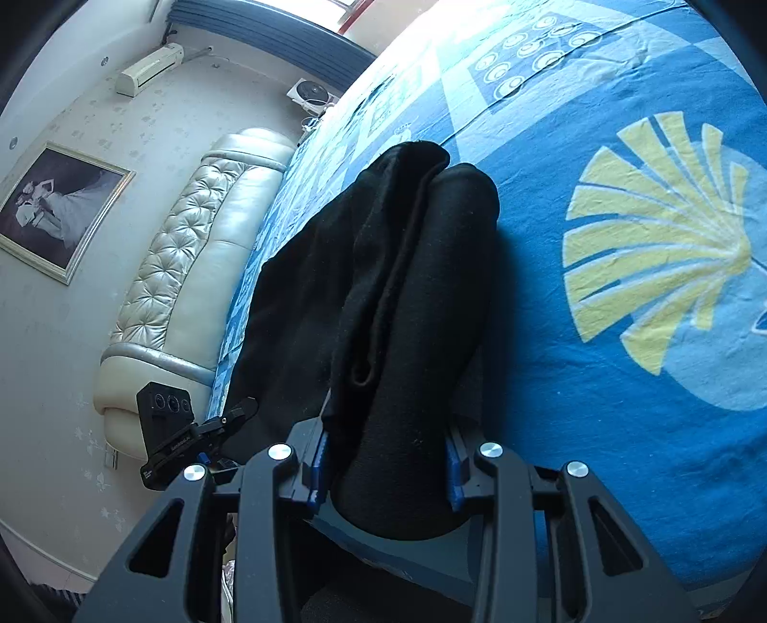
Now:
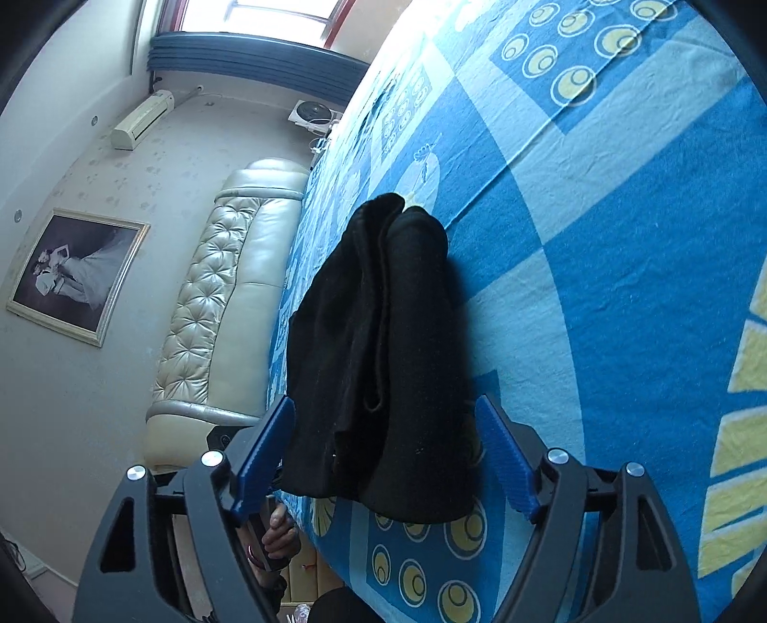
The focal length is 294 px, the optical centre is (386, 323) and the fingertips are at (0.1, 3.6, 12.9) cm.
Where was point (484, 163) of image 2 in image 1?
[441, 133]
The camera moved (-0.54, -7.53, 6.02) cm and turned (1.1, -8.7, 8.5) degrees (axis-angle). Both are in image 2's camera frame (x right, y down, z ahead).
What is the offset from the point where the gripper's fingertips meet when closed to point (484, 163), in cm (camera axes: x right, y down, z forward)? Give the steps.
Match in image 1: (441, 133)
Lens distortion: too large to triangulate
Depth by eye ≈ 16.1 cm
Right of the camera ≈ 6.3 cm
Down from the camera ≈ -10.3 cm
From the fingertips = (right, down, depth) - fingertips = (6.3, -10.3, 16.1) - (0.1, 3.6, 12.9) = (6.2, -13.9, 3.2) cm
Is that point where the fingertips would close? no
